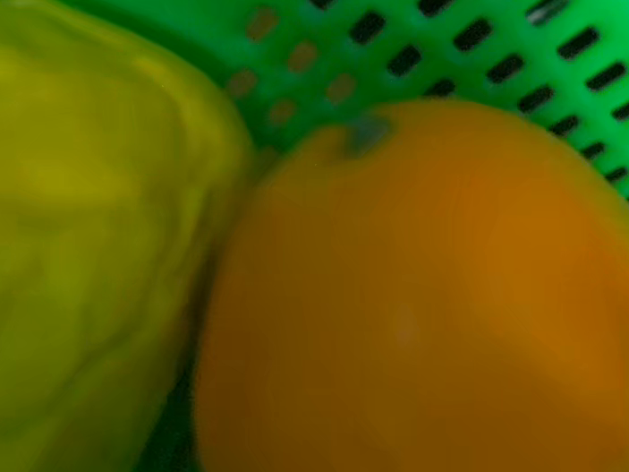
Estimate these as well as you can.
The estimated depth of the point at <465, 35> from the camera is 9.2cm.
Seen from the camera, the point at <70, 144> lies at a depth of 8.7cm.
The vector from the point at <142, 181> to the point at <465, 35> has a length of 4.8cm.
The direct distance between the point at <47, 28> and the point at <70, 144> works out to 1.6cm.
